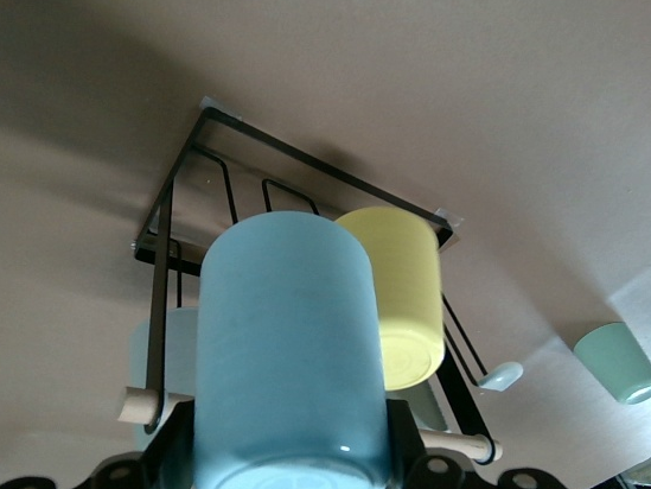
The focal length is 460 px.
(1) The spot at pixel x=517, y=336 — depth?
Solution: 569 mm
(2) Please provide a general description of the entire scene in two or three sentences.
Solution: Several pastel-coloured cups are visible against a plain beige surface, most of them gathered around a black metal rack with pale, wood-like rod ends. A blue cup dominates the foreground, with a yellow one just behind it. A green cup stands apart from the rack at the right side of the view.
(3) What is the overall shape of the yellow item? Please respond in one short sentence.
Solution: The yellow item is roughly cylindrical.
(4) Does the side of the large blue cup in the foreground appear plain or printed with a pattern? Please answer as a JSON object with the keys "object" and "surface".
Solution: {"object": "large blue cup", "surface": "plain"}
(5) If I'm looking through this camera, how far away is the light blue tapered plastic cup seen at x=291, y=359?
Solution: 124 mm
